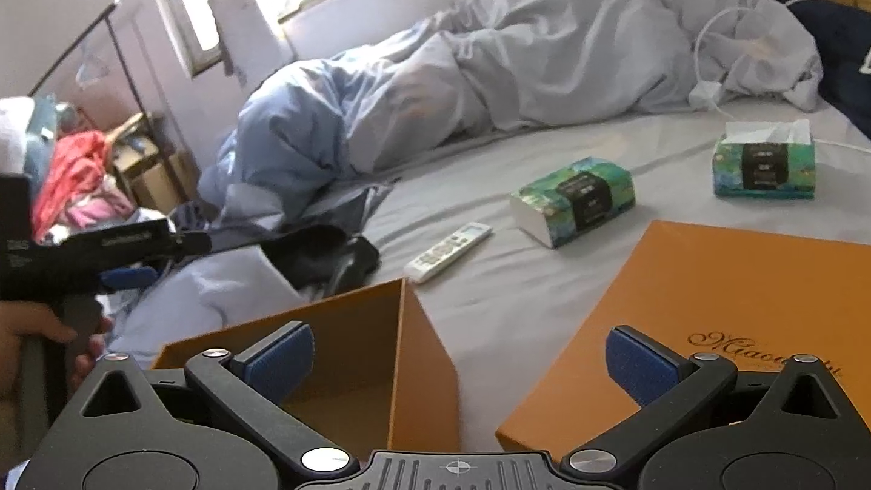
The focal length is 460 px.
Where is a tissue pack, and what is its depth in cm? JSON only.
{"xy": [591, 191], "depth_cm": 50.6}
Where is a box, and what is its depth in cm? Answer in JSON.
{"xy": [753, 298], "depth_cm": 27.2}
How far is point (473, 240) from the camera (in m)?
0.573
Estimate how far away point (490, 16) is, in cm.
108.8
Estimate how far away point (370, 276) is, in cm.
60.9
